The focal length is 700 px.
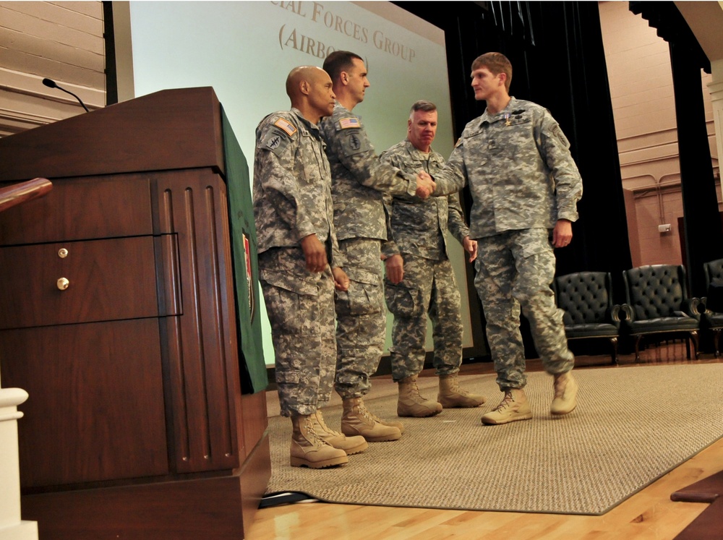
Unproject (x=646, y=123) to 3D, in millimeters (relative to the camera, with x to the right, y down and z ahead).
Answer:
(4274, -2189, 10547)

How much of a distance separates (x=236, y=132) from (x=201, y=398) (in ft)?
11.9

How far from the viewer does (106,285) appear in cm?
130

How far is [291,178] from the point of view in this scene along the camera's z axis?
7.00ft

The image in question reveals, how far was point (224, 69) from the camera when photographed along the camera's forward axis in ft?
15.0

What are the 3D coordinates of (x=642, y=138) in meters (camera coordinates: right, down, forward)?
(4.22, -1.98, 10.57)

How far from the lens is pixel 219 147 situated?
1419 millimetres

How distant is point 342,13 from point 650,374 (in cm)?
358

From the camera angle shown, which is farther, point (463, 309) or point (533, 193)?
point (463, 309)

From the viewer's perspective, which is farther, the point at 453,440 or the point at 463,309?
the point at 463,309

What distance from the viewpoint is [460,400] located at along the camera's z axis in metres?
3.38

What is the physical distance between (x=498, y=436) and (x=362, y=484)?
79 cm

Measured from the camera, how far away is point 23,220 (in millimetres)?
1300

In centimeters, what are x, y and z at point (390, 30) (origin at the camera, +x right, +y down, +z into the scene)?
(26, -214, 630)

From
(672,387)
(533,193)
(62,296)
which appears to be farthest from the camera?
(672,387)

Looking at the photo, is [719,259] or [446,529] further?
[719,259]

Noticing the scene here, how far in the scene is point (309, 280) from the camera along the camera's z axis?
7.00 feet

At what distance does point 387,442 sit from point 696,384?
2058mm

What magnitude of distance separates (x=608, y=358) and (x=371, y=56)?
4007 mm

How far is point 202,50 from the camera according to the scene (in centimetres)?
445

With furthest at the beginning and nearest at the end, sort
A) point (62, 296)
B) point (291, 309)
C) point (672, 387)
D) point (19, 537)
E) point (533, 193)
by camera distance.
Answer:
1. point (672, 387)
2. point (533, 193)
3. point (291, 309)
4. point (62, 296)
5. point (19, 537)

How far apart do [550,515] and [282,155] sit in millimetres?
1296

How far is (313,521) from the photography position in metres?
1.54
